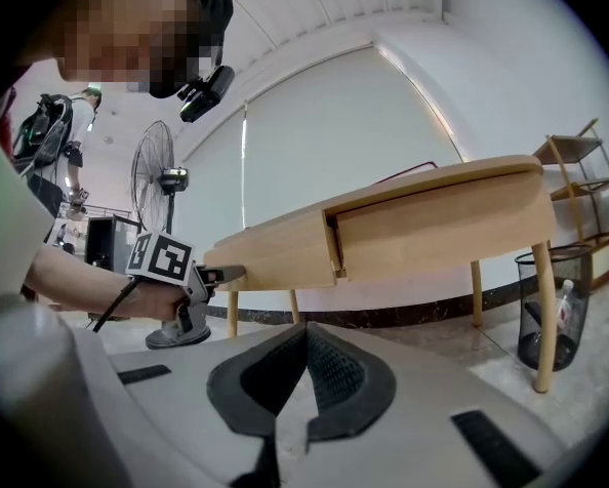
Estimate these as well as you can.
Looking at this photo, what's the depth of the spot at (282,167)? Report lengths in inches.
50 inches
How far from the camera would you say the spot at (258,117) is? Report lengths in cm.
151 centimeters
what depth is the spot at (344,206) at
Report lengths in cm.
24 centimeters
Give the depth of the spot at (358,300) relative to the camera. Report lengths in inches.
28 inches
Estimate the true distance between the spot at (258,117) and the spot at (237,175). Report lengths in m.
0.79 meters
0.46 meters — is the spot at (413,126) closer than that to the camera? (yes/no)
No
